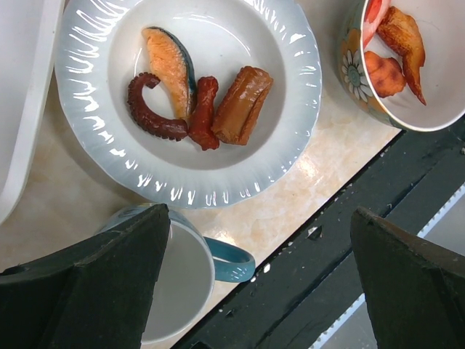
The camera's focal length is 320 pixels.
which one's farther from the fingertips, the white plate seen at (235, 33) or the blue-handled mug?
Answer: white plate
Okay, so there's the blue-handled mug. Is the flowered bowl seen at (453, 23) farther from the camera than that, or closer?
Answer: farther
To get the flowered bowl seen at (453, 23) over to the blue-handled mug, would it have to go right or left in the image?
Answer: left
